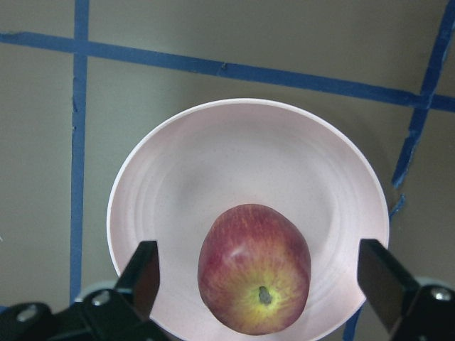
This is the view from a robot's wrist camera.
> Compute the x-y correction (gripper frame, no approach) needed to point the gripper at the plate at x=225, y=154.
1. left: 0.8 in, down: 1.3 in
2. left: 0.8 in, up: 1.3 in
2. left: 0.8 in, up: 1.3 in
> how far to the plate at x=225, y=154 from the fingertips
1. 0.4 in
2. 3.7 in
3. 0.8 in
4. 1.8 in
2. 3.7 in
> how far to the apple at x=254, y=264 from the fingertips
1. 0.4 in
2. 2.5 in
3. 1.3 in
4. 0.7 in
3. 1.3 in
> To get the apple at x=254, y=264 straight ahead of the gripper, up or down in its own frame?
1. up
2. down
2. down
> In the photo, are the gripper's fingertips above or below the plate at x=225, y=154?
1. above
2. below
2. below
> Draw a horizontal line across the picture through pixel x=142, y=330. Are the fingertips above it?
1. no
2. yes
2. yes
